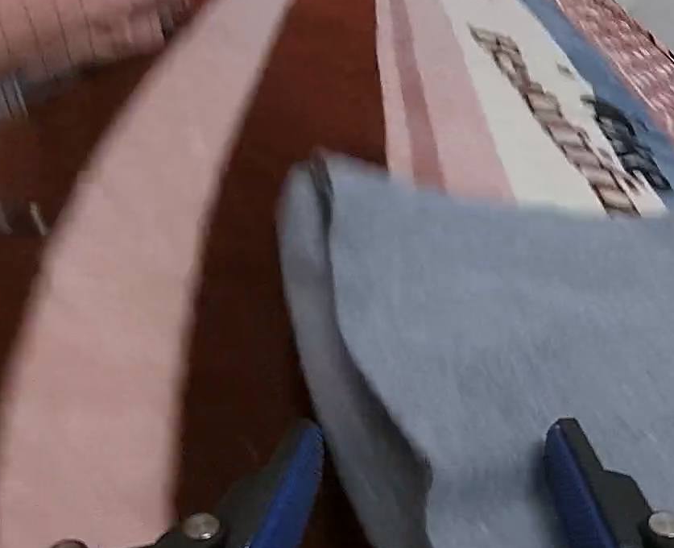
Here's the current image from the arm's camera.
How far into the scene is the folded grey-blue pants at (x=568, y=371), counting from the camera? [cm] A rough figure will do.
14 cm
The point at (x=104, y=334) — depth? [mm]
154 mm
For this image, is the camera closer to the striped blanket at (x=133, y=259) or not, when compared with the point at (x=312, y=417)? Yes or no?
No
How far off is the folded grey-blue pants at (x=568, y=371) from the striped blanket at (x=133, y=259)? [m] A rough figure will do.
0.16 m
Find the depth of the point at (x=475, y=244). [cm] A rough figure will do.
18 cm
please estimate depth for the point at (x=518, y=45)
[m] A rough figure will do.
0.44 m
